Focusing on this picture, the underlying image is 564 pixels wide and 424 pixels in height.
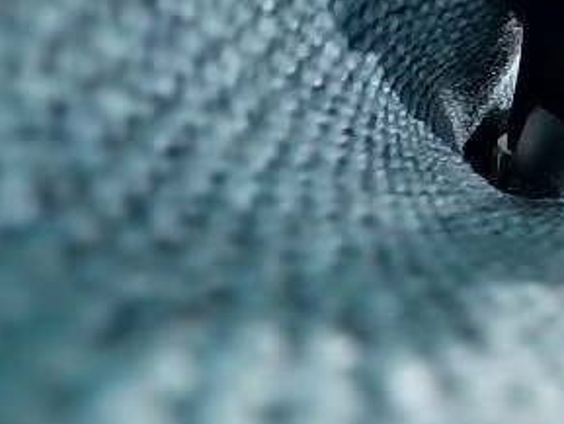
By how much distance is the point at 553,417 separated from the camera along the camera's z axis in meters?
0.041

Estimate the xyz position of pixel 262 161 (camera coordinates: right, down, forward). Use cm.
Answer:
(-0.2, -0.4, 4.8)

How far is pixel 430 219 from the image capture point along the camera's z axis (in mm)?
55

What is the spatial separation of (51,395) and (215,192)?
1.7cm

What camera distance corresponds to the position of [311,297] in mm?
43

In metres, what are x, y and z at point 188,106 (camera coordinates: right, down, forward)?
(-0.007, -0.008, 0.045)

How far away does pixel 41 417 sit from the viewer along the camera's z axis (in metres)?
0.033

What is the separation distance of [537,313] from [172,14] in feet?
0.115

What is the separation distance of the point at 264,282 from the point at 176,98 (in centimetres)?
1.4

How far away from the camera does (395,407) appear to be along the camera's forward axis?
39 millimetres

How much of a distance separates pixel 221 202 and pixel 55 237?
1.2 cm

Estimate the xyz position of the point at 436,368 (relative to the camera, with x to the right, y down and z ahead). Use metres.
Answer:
(0.010, 0.010, 0.041)

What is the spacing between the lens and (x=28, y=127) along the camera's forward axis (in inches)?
1.47

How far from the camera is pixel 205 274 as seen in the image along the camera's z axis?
4.1cm

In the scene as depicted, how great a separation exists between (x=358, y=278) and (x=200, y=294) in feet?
0.039

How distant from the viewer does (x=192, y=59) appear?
0.145 ft

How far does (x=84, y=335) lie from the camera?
0.118 feet
